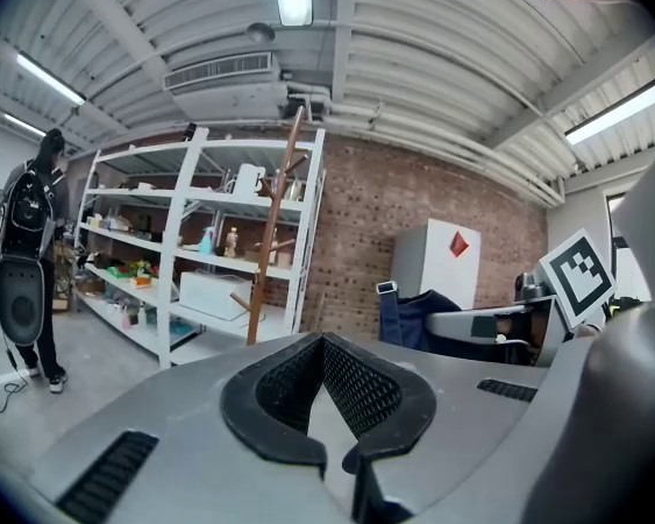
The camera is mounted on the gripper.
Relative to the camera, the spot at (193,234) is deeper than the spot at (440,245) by 19 in.
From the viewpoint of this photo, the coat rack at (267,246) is 22 in away.
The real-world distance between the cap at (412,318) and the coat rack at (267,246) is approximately 19 in.
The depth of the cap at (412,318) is 8 in.
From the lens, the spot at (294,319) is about 57 in away.
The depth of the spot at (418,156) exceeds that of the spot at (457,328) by 61 in.
